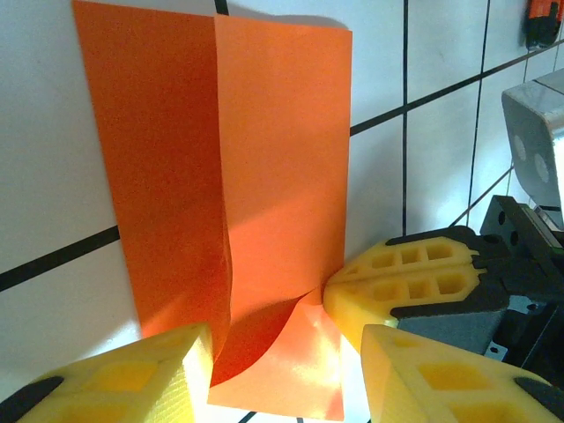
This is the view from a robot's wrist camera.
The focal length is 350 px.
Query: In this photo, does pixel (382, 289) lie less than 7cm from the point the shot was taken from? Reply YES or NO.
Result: NO
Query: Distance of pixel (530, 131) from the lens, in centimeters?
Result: 11.9cm
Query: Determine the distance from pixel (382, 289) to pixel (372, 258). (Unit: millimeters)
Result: 21mm
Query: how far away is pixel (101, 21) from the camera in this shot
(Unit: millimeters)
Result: 78mm
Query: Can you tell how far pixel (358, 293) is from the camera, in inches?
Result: 5.8in
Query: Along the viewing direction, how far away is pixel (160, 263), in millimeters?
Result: 102mm
